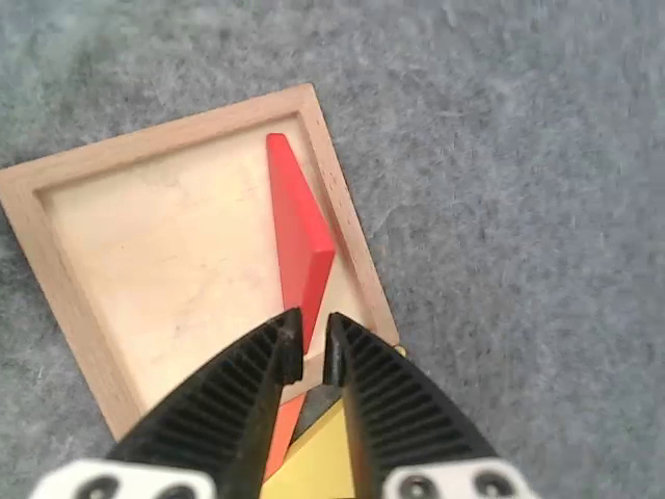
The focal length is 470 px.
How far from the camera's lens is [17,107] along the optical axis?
0.583 feet

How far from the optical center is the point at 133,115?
7.53 inches

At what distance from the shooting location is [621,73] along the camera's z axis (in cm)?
27.7

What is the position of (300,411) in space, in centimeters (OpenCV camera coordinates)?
(-1.2, 7.7, 21.7)

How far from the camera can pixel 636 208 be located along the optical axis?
0.284 m

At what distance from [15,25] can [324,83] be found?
12.3 cm

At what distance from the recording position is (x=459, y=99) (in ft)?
0.791

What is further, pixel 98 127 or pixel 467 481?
pixel 98 127

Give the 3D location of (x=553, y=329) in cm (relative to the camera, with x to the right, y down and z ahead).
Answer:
(12.7, 4.7, 26.6)

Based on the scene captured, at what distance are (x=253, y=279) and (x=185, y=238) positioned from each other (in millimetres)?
33

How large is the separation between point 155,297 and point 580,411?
24.4 centimetres

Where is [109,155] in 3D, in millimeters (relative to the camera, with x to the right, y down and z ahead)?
(-85, -35, 185)

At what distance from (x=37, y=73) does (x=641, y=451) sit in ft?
1.248

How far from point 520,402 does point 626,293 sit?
9.5cm

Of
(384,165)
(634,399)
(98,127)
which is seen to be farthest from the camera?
(634,399)

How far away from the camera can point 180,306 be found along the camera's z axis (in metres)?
0.197

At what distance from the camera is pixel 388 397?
0.095m

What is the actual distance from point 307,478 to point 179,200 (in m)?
0.136

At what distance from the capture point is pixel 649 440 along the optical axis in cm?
29.6

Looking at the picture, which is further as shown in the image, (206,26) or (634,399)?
(634,399)

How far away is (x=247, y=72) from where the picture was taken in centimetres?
20.6

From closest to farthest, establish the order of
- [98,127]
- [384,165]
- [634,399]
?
[98,127]
[384,165]
[634,399]
